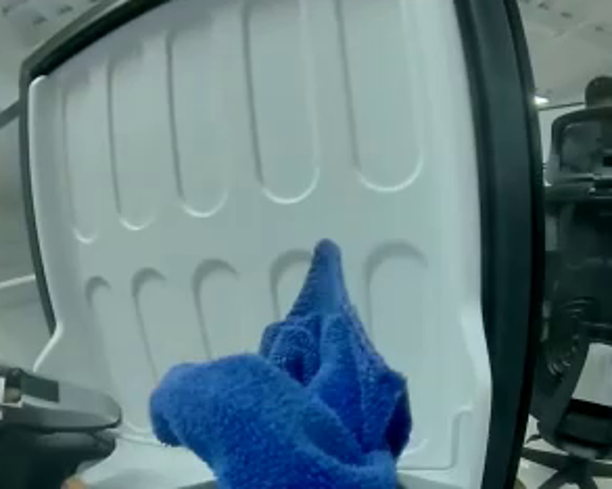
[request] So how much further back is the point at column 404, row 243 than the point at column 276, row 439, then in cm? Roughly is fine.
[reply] 12 centimeters behind.
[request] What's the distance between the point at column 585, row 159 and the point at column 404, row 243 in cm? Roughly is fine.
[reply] ~76 centimeters
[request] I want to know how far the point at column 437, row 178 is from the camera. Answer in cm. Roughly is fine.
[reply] That's 17 centimeters.
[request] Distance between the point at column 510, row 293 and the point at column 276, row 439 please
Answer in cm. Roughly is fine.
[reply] Just about 15 centimeters.
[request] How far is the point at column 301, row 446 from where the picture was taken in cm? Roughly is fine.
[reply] Maybe 7 centimeters.
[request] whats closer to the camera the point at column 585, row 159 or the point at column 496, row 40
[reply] I'd say the point at column 496, row 40.
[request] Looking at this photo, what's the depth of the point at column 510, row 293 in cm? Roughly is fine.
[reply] About 15 centimeters from the camera.
